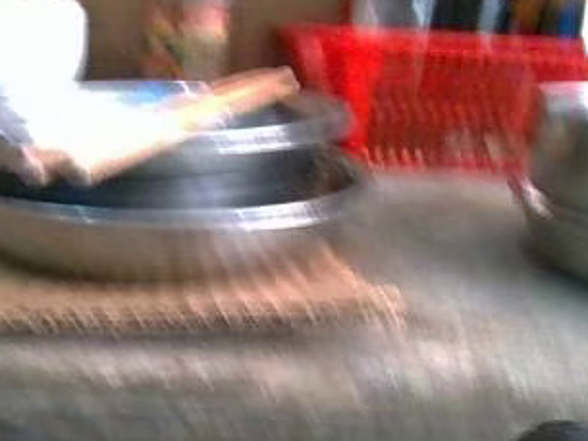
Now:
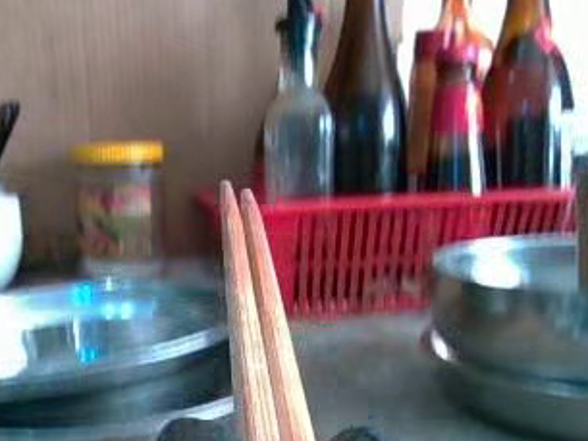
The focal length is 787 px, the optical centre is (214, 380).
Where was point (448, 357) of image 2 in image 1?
[538, 205]
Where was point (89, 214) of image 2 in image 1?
[156, 33]
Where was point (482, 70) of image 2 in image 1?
out of view
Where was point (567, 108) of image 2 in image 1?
out of view
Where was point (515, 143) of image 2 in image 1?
out of view
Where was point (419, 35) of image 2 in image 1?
out of view
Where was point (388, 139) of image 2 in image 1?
out of view
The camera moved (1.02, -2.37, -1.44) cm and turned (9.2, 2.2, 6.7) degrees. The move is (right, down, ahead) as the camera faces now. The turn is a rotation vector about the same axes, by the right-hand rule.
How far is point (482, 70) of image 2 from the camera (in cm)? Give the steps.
In image 1: out of view, so can't triangulate
Depth by eye ≈ 57.7 cm
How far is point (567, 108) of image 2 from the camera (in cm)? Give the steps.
In image 1: out of view, so can't triangulate
Depth by eye ≈ 56.5 cm
